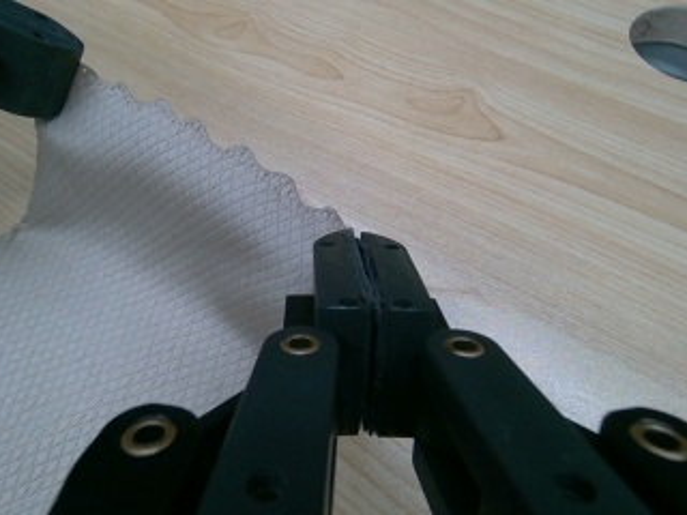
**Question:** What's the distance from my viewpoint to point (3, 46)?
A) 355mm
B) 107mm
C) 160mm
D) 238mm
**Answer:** B)

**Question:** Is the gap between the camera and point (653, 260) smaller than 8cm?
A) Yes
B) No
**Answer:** B)

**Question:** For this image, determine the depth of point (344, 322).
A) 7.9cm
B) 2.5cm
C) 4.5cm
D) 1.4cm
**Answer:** A)

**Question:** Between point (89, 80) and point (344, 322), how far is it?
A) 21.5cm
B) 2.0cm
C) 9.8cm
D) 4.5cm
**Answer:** C)

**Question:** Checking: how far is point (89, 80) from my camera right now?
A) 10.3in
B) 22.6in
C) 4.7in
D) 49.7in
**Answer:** C)

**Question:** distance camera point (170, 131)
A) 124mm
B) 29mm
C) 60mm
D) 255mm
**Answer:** A)

